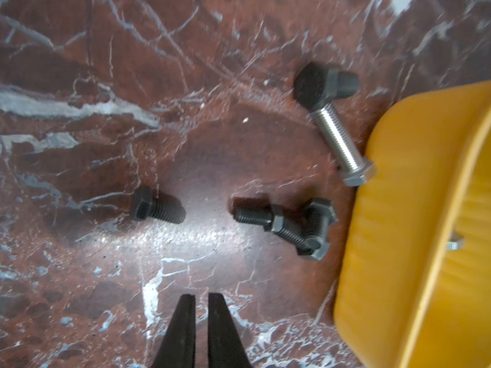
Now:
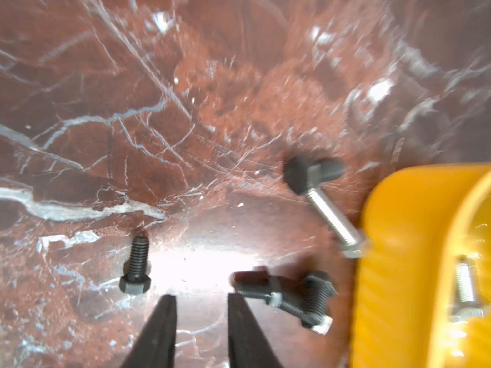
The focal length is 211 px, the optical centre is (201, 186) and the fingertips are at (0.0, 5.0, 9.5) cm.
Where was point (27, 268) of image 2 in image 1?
out of view
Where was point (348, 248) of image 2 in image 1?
[352, 175]
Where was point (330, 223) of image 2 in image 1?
[335, 149]
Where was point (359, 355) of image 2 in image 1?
[347, 284]
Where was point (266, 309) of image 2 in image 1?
[264, 238]
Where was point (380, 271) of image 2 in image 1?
[382, 199]
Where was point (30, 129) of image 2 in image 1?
out of view
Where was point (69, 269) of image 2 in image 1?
[40, 180]
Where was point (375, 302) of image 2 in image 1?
[372, 231]
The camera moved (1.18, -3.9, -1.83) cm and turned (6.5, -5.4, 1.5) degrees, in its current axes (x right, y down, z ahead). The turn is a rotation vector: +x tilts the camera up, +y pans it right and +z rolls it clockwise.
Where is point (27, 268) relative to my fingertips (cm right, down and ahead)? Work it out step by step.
Same point in image 1: out of view, so can't triangulate
Depth by eye ≈ 13.4 cm
Right of the camera ≈ -11.1 cm
Down from the camera ≈ 4.9 cm
Offset = (right, down, depth) - fingertips = (-11.1, 4.9, 13.4) - (0.0, 5.0, 9.5) = (-11.1, -0.1, 3.9) cm
Between the fingers? no
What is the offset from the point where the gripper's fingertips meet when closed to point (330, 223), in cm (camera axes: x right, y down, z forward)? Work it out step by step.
Same point in image 1: (335, 149)
Lens distortion: small
Corrected for the turn = (335, 149) rotated by (-6.5, 5.4, -1.5) degrees = (362, 168)
Parallax in y = 168 - 223 = -55 px
Pixels from centre = 168 - 186 = -18 px
Depth = (focal length × move down - pixels from centre × move ahead) / parallax = (211 × (-3.9) - (-18) × (-1.83)) / (-55) = (-822.9 - 32.94) / (-55) = -855.84 / (-55) = 15.6 cm
Right of the camera = (x - centre x) × depth / focal length = (330 - 201) × 15.6 / 211 = 9.5 cm
Down from the camera = (y - centre y) × depth / focal length = (223 - 186) × 15.6 / 211 = 2.7 cm
Offset = (right, down, depth) - fingertips = (9.5, 2.7, 15.6) - (0.0, 5.0, 9.5) = (9.5, -2.3, 6.1) cm
Between the fingers? no
